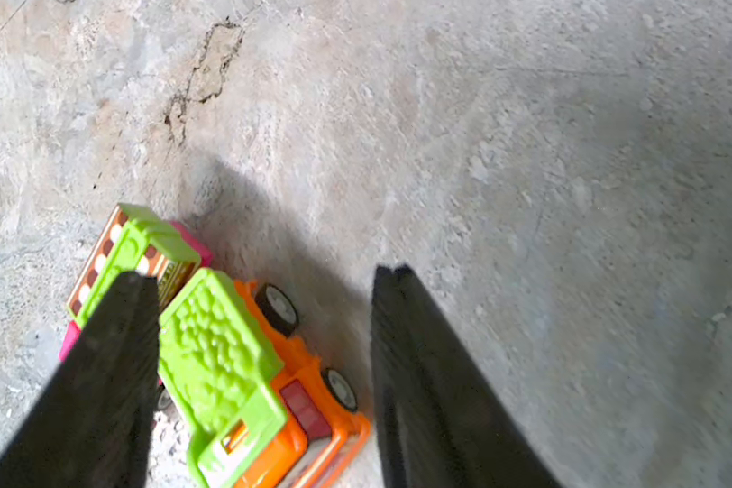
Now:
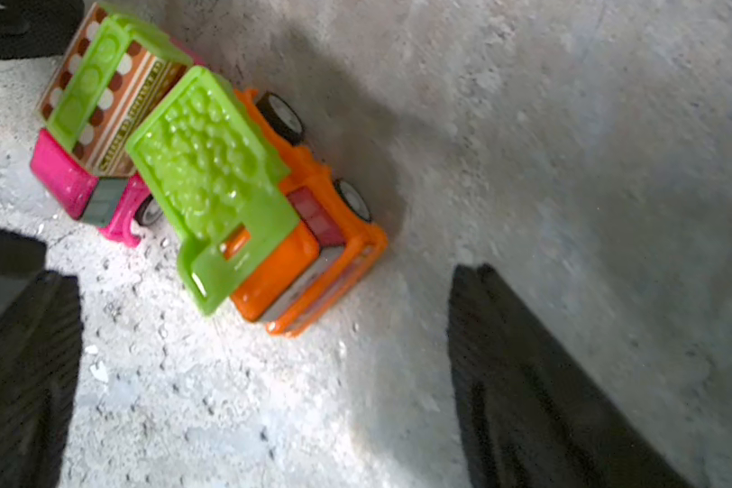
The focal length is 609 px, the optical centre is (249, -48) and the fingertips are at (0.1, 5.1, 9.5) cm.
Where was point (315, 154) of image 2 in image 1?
[307, 343]
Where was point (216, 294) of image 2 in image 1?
[220, 487]
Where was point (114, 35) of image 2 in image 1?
[134, 239]
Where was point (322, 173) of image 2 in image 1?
[312, 364]
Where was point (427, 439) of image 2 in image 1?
out of view
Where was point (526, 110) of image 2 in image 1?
[483, 304]
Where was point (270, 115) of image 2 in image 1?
[267, 307]
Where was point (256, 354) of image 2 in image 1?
out of view
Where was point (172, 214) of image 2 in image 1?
[183, 406]
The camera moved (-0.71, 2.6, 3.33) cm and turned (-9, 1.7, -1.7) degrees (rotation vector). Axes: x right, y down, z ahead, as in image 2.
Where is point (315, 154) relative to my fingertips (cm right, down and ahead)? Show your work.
In image 1: (307, 343)
Lens distortion: small, but non-square pixels can throw off triangulation
Depth ≈ 14.1 cm
Right of the camera ≈ 1.5 cm
Down from the camera ≈ 4.4 cm
Offset = (right, down, depth) − fingertips = (1.5, 4.4, 14.1) − (0.1, 5.1, 9.5) = (1.4, -0.7, 4.6) cm
If I closed now, would that point be between the fingertips? no
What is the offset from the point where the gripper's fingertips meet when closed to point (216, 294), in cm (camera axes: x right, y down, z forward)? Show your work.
In image 1: (220, 487)
Lens distortion: small, but non-square pixels can throw off triangulation
Depth ≈ 11.4 cm
Right of the camera ≈ -0.6 cm
Down from the camera ≈ 6.0 cm
Offset = (right, down, depth) − fingertips = (-0.6, 6.0, 11.4) − (0.1, 5.1, 9.5) = (-0.7, 0.9, 1.9) cm
If I closed now, would that point be between the fingertips? maybe
